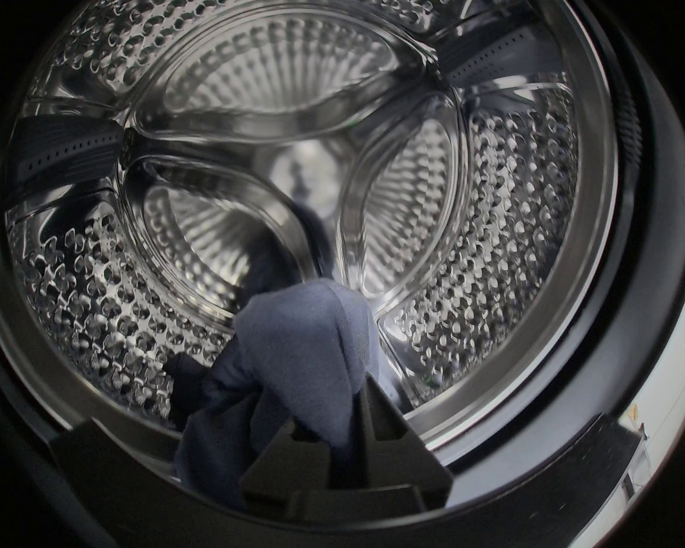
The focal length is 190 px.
- the surface at (243, 155) depth value: 17.2 cm
- sensor-to-surface at (433, 155) distance: 24.3 cm
- depth at the surface at (477, 186): 23.2 cm
